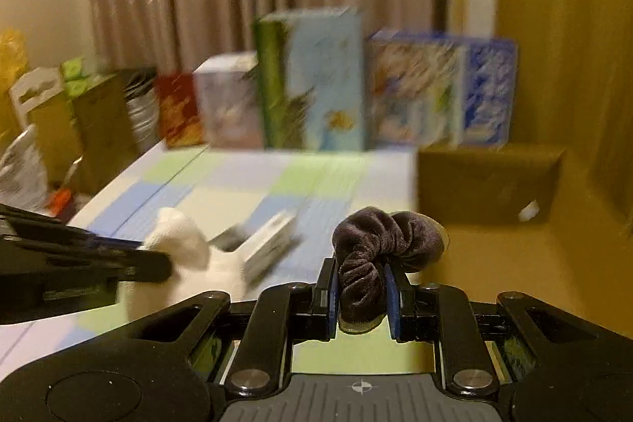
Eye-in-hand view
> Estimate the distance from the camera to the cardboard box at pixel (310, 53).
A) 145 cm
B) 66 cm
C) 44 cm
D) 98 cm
B
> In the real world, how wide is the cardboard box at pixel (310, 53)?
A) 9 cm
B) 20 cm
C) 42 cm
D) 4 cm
B
